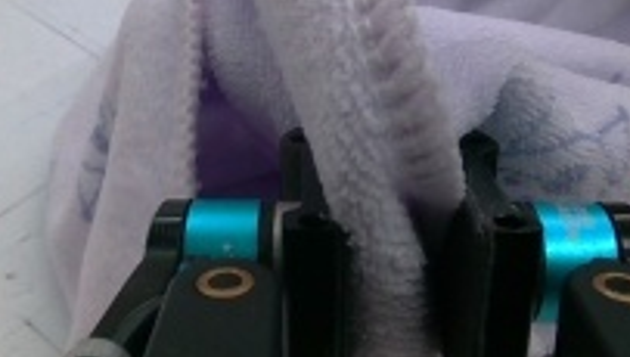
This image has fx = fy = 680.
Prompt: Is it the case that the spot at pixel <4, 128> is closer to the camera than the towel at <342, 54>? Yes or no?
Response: No.

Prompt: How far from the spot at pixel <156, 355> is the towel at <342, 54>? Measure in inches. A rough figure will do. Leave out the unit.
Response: 2

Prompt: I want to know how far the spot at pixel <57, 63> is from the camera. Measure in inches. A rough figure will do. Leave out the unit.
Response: 9

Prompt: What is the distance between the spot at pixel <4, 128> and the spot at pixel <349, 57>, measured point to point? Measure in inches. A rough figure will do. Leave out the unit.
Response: 6

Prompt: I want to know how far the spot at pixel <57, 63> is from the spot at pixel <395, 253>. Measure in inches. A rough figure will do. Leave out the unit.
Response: 7

